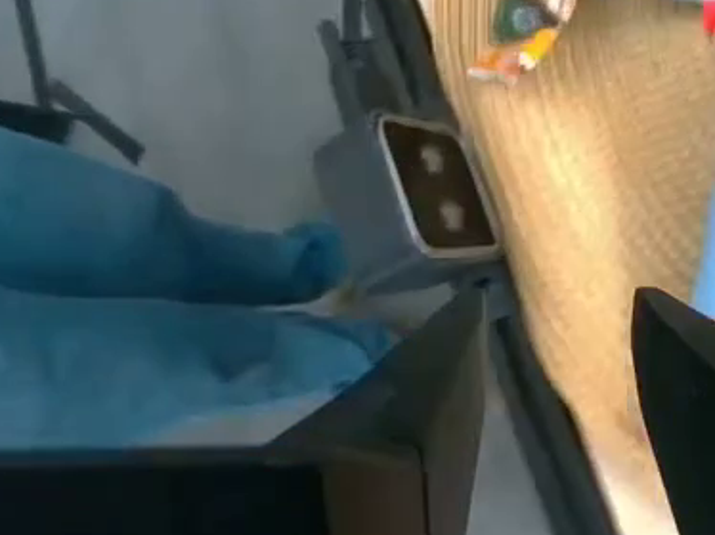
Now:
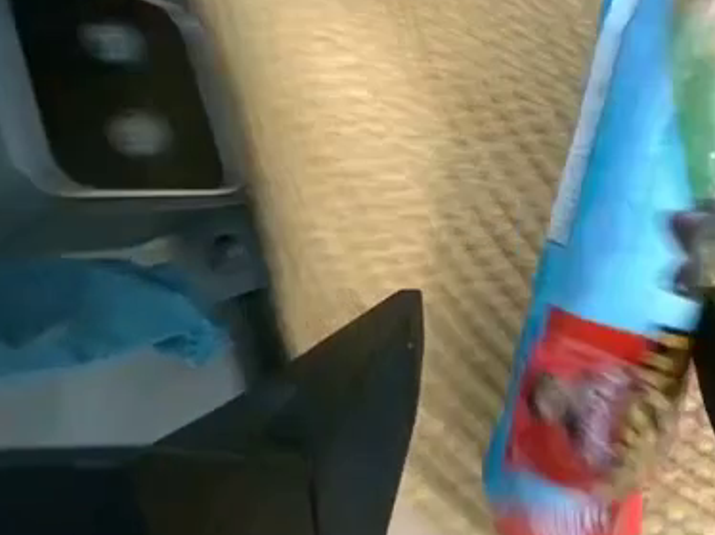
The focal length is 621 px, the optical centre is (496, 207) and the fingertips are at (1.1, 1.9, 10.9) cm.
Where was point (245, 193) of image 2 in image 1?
[503, 249]
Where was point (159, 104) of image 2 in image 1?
[455, 196]
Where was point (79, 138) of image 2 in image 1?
[426, 221]
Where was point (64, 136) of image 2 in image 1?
[420, 220]
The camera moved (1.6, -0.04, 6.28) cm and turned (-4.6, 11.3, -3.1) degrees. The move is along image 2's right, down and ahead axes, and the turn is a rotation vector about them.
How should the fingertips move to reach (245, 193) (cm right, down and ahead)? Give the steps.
In image 1: (503, 249)
Lens distortion: small
Corrected for the turn = (503, 249) rotated by (4.6, -11.3, 3.1) degrees = (378, 196)
Shift in x = 378 - 245 = 133 px
Pixels from centre = 378 - 496 = -118 px
Depth = (focal length × move right - pixels from centre × move ahead) / shift = (621 × 1.6 - (-118) × 6.28) / 133 = (993.6 - (-741.04)) / 133 = 1734.64 / 133 = 13.0 cm
Right of the camera = (x - centre x) × depth / focal length = (245 - 496) × 13.0 / 621 = -5.3 cm
Down from the camera = (y - centre y) × depth / focal length = (193 - 207) × 13.0 / 621 = -0.3 cm
From the fingertips = (right, down, depth) - fingertips = (-5.3, -0.3, 13.0) - (1.1, 1.9, 10.9) = (-6.4, -2.2, 2.1) cm
Between the fingers? no
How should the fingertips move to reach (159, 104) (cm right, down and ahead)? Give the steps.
In image 1: (455, 196)
Lens distortion: small
Corrected for the turn = (455, 196) rotated by (4.6, -11.3, 3.1) degrees = (330, 139)
Shift in x = 330 - 159 = 171 px
Pixels from centre = 330 - 496 = -166 px
Depth = (focal length × move right - pixels from centre × move ahead) / shift = (621 × 1.6 - (-166) × 6.28) / 171 = (993.6 - (-1042.48)) / 171 = 2036.08 / 171 = 11.9 cm
Right of the camera = (x - centre x) × depth / focal length = (159 - 496) × 11.9 / 621 = -6.5 cm
Down from the camera = (y - centre y) × depth / focal length = (104 - 207) × 11.9 / 621 = -2.0 cm
From the fingertips = (right, down, depth) - fingertips = (-6.5, -2.0, 11.9) - (1.1, 1.9, 10.9) = (-7.6, -3.9, 1.0) cm
Between the fingers? no
